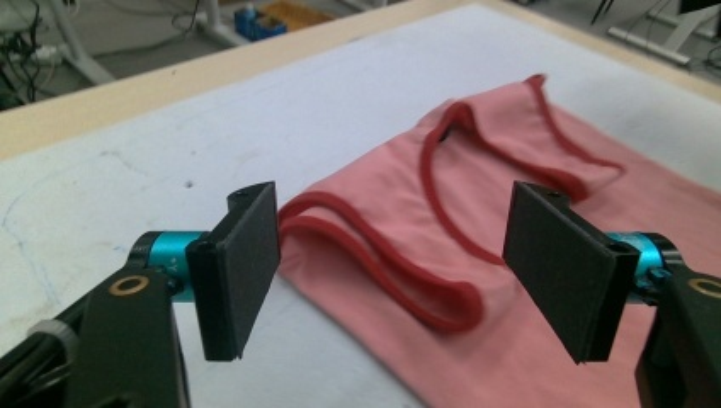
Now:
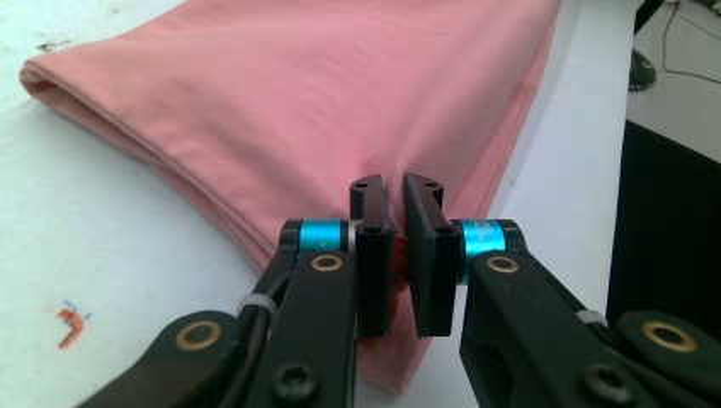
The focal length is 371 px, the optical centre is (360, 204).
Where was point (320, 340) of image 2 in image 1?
on the gripper
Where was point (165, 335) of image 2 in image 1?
on the gripper
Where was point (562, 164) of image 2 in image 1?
out of view
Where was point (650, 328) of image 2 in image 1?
on the gripper
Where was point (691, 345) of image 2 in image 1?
on the gripper
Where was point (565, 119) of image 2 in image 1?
out of view
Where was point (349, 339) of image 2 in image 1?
on the gripper
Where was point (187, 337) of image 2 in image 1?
on the gripper
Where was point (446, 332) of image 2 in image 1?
on the gripper
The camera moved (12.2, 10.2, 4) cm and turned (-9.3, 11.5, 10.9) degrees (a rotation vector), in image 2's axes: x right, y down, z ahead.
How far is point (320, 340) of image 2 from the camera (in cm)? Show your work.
Match in image 1: it moves with the camera, so can't triangulate
Estimated depth ≈ 5.4 cm
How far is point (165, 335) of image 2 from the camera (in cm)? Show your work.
Match in image 1: it moves with the camera, so can't triangulate
Estimated depth ≈ 5.8 cm
